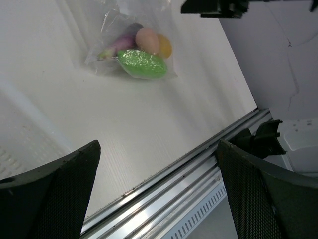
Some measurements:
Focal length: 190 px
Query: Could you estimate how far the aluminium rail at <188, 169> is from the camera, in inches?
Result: 18.7
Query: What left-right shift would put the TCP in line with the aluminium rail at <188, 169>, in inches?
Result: 2.8 right
